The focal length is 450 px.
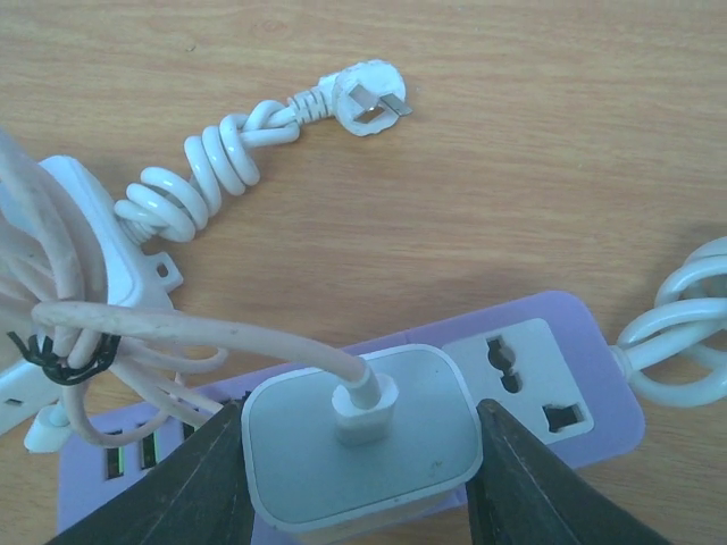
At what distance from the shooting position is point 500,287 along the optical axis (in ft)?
0.557

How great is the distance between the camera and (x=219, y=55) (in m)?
0.238

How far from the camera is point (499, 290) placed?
0.556ft

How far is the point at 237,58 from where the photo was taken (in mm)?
236

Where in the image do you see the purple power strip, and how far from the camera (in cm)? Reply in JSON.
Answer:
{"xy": [568, 380], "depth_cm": 12.4}

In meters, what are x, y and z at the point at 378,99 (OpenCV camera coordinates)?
(0.008, -0.073, 0.191)

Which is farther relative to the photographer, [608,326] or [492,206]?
[492,206]

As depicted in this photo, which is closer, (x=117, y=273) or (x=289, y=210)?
(x=117, y=273)

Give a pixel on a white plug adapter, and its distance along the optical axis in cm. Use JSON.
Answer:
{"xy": [375, 454], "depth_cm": 7.9}

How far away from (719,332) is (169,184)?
0.647 feet

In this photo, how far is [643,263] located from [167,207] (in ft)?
0.593

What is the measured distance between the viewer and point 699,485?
0.449ft

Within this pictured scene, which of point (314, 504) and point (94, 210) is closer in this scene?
point (314, 504)

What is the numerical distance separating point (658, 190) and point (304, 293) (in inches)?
6.03

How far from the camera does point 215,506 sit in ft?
0.225

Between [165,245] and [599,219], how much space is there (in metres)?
0.179

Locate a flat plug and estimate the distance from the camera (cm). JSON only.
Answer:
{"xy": [369, 102], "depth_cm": 19.1}

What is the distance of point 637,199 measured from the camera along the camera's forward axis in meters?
0.184

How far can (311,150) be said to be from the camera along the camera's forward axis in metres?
0.205

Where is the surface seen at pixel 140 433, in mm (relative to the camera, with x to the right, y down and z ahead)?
(-58, 43, 117)
